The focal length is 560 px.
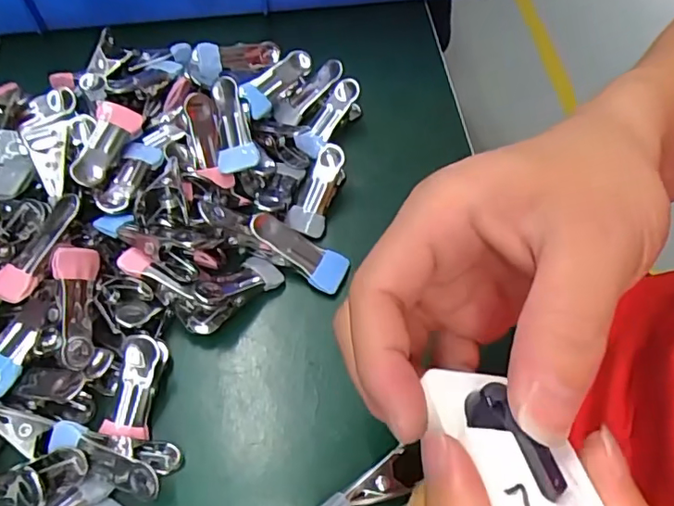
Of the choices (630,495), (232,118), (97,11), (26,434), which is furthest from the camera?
(97,11)

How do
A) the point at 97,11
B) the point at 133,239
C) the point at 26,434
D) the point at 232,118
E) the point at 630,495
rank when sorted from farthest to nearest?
the point at 97,11 > the point at 232,118 > the point at 133,239 > the point at 26,434 > the point at 630,495

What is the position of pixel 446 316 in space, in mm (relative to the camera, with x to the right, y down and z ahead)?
(39, 23, 203)

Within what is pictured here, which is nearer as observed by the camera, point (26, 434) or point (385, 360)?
point (385, 360)

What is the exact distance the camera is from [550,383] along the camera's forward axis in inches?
5.74

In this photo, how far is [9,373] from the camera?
24.4 centimetres

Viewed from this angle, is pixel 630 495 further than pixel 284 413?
No

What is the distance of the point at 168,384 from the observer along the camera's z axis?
0.269 metres

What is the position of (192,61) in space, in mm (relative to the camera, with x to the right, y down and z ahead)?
(-91, -121, 356)

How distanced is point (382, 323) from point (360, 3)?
0.309 metres

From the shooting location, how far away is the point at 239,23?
396 mm

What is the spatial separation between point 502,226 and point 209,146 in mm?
183

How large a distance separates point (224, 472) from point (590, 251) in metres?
0.179

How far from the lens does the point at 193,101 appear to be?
0.295 meters

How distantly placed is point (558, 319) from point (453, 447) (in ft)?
0.144

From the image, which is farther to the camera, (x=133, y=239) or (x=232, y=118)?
(x=232, y=118)

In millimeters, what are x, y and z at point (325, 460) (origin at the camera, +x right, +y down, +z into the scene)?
(-5, 91, 249)

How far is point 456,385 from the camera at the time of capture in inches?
6.53

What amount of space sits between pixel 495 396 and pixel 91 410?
0.190m

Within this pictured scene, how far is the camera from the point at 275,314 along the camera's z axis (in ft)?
0.932

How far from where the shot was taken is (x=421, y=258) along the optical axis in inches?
6.69

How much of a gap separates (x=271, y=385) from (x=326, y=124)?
157 mm

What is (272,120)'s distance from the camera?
0.343 metres
